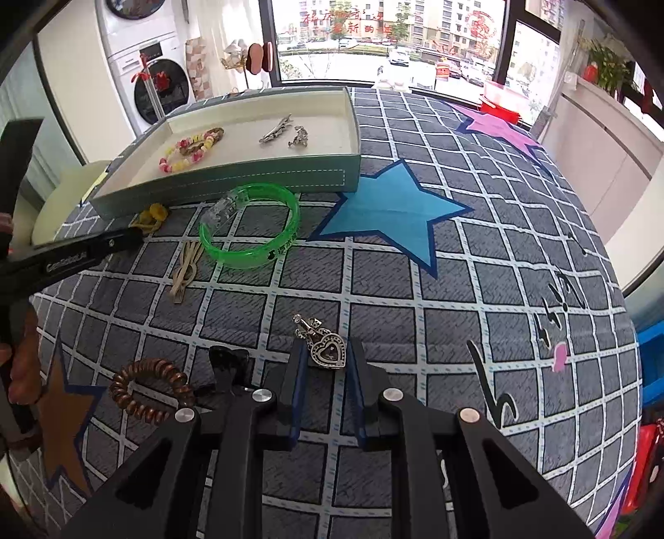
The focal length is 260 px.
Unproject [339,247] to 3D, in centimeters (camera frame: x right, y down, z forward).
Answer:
(0.9, -2.3, 16.7)

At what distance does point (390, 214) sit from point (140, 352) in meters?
0.203

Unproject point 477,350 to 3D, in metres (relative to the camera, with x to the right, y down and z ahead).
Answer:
(0.088, 0.039, 0.125)

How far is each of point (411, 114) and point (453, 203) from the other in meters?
0.203

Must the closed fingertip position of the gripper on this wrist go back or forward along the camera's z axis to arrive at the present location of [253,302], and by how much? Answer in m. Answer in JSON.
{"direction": "forward", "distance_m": 0.019}

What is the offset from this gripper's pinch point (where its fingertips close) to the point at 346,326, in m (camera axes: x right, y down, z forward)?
(0.011, -0.013, 0.009)

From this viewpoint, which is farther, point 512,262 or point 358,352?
point 512,262

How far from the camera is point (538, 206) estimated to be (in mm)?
191

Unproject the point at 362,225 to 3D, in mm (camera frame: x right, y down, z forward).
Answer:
(27, -41, 177)

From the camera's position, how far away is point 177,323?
142 millimetres

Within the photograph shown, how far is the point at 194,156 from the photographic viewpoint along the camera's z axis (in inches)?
9.02

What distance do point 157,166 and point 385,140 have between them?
11.12 inches

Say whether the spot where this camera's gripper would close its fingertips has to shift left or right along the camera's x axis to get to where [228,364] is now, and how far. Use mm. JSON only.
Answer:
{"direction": "left", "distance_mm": 49}

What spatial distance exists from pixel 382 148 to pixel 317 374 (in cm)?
22.7

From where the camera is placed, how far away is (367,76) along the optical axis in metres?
1.463

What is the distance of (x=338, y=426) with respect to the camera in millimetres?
111

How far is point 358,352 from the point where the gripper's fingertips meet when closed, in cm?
3.2

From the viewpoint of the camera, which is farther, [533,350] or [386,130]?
[386,130]

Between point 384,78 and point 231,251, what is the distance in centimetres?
191.0

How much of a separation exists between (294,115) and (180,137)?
0.582ft

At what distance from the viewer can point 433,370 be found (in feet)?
0.400

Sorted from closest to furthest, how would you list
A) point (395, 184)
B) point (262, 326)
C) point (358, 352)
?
point (358, 352)
point (262, 326)
point (395, 184)

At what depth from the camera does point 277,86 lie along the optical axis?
159.6 cm

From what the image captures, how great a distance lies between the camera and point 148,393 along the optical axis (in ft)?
0.385

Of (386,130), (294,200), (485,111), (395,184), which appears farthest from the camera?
(485,111)

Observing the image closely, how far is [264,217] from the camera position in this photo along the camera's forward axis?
185 millimetres

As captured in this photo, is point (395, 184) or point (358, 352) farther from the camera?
point (395, 184)
